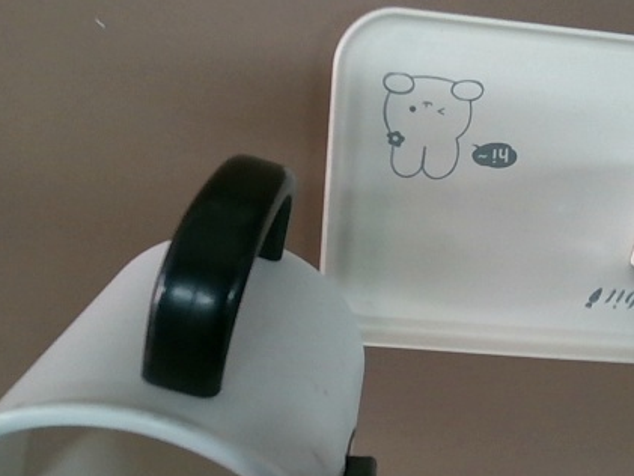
lens-to-white cup @ <146, 416> distance (inches): 4.2
lens-to-point at <369, 217> distance (inches): 14.9
lens-to-point at <360, 238> distance (inches): 15.1
